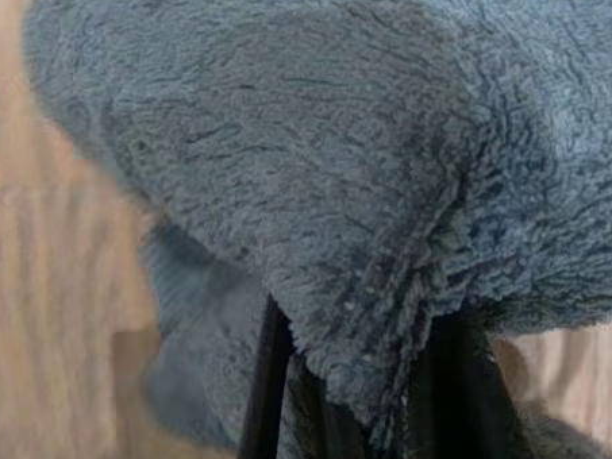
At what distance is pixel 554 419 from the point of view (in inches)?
9.35

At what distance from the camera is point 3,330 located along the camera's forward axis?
0.742 ft

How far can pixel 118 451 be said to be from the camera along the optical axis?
0.235 meters

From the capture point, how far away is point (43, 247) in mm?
221

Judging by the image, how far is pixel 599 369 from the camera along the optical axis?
0.760ft

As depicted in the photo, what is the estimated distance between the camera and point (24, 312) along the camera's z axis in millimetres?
225

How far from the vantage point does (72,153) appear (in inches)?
8.44
